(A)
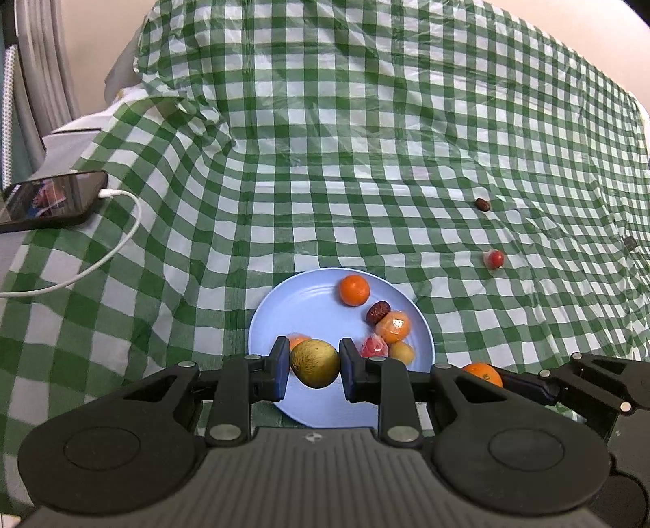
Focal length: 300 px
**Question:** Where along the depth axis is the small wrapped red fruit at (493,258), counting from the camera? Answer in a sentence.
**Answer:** The camera is 41.5 cm from the small wrapped red fruit at (493,258).

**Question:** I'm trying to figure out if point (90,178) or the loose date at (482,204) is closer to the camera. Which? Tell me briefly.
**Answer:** Point (90,178).

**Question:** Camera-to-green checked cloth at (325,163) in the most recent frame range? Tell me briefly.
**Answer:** 55.7 cm from the camera.

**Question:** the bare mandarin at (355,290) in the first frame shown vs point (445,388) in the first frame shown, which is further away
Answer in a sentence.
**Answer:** The bare mandarin at (355,290) in the first frame shown sits farther back.

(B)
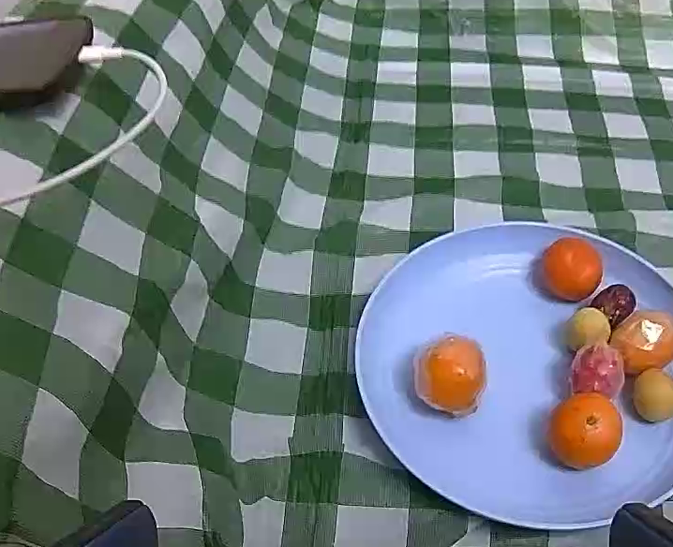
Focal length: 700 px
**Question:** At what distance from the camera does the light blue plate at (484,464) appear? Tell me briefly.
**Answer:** Approximately 32.8 cm.

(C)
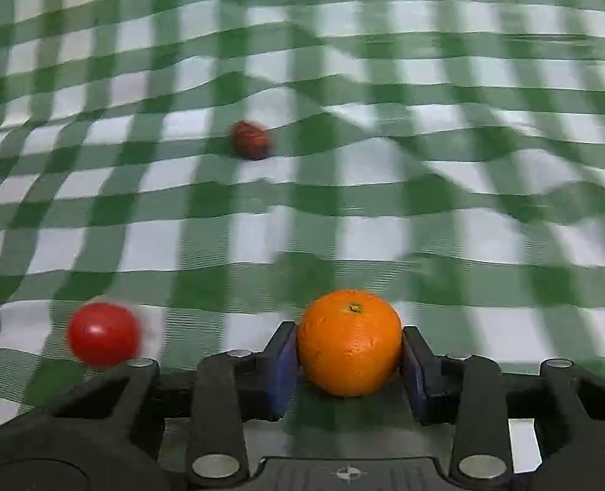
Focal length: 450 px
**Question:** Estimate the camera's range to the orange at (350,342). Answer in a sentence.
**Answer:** It's roughly 12.6 cm from the lens.

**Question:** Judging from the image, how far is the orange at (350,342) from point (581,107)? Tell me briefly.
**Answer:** Roughly 28.9 cm in a straight line.

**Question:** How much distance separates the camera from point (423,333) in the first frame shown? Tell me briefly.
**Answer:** Around 32.0 cm.

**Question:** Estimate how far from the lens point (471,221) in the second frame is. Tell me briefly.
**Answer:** Maybe 45.2 cm.

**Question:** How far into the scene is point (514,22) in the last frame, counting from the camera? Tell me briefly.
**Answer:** Estimated at 31.6 cm.

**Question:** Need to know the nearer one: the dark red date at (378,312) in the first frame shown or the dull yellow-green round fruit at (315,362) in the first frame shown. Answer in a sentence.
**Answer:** That would be the dull yellow-green round fruit.

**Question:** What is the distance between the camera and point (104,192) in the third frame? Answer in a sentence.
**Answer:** That's 25.5 cm.

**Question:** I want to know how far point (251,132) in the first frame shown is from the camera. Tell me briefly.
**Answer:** 52.9 cm, roughly.

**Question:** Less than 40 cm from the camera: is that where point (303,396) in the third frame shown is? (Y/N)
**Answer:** Y

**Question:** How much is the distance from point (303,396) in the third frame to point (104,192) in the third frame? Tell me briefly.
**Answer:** Around 17.6 cm, point to point.

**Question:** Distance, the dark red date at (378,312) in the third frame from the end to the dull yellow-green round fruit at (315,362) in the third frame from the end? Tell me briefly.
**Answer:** 22.3 cm or so.

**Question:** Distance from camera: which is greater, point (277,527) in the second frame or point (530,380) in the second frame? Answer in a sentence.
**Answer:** It's point (530,380) in the second frame.

